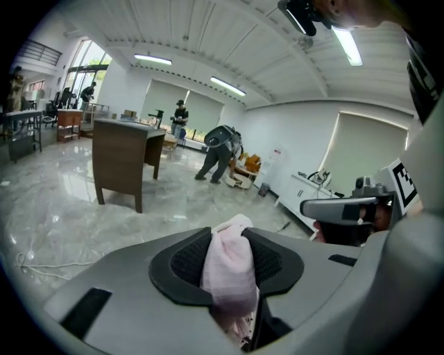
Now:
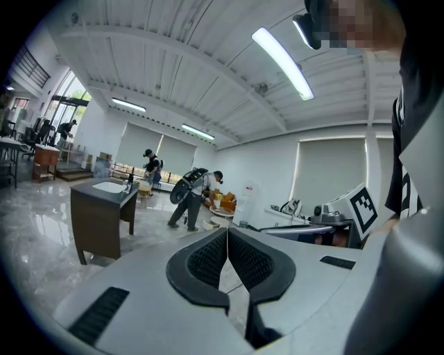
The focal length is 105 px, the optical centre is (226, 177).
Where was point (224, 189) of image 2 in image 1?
[249, 151]
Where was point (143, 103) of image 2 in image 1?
[168, 56]
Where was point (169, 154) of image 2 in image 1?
[195, 110]
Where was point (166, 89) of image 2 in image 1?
[194, 40]
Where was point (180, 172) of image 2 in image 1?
[206, 129]
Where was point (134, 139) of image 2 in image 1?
[159, 95]
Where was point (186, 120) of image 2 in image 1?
[215, 72]
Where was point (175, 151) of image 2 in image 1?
[201, 108]
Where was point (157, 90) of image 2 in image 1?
[184, 41]
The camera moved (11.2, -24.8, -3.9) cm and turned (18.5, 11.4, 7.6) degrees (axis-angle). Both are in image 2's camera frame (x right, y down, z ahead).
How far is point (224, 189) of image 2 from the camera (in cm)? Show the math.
In image 1: (249, 151)
Lens distortion: small
Corrected for the turn = (249, 151) rotated by (-18.5, -11.4, -7.6) degrees = (226, 184)
Parallax in y = 184 - 189 = -5 px, too small to triangulate
Depth by eye: about 434.4 cm
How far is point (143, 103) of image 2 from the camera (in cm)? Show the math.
In image 1: (168, 56)
Lens distortion: too large to triangulate
Depth by eye: about 259.1 cm
